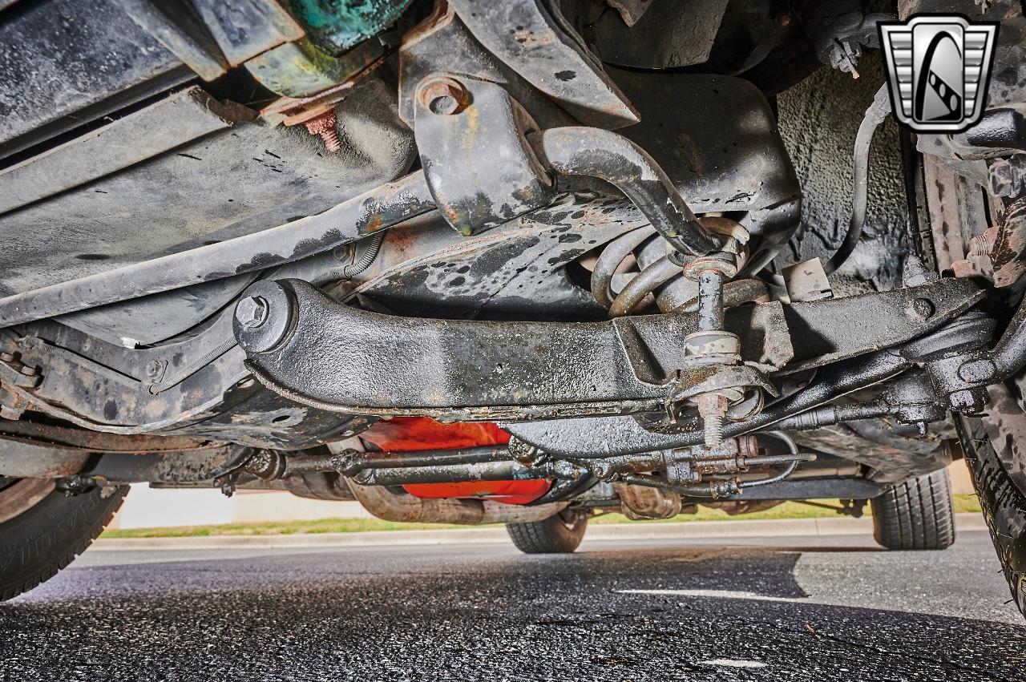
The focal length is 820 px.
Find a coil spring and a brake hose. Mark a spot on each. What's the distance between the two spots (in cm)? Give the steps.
Coil spring: at (655, 281), depth ≈ 69.3 cm
Brake hose: at (860, 178), depth ≈ 70.2 cm
Gap in the image plane ≈ 19.8 cm
Depth gap = 70.2 - 69.3 = 0.9 cm
Straight-line distance = sqrt(gap in the image plane^2 + depth gap^2) = sqrt(19.8^2 + 0.9^2) = 19.8 cm
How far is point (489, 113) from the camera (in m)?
0.501
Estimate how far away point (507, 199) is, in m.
0.514
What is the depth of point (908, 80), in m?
0.596
